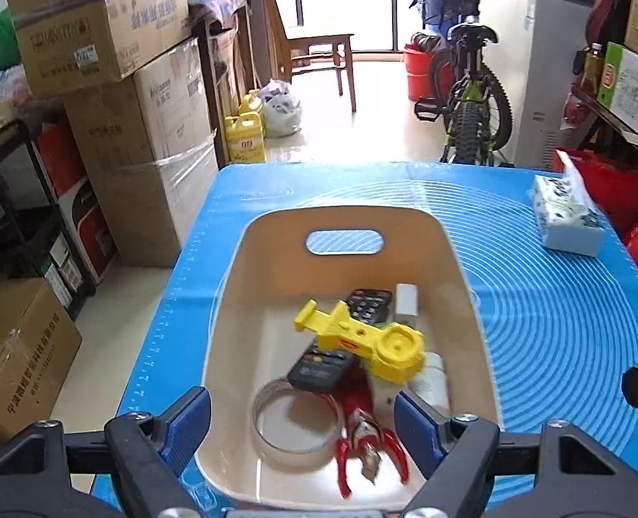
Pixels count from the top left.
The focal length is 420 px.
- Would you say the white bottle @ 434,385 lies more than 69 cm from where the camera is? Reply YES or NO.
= NO
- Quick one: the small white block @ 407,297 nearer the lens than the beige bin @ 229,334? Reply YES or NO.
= NO
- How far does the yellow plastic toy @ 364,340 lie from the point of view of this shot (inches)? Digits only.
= 13.5
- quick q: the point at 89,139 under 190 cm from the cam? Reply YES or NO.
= YES
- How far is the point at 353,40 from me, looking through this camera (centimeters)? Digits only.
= 303.7
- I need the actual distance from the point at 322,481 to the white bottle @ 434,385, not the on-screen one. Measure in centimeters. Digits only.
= 13.0
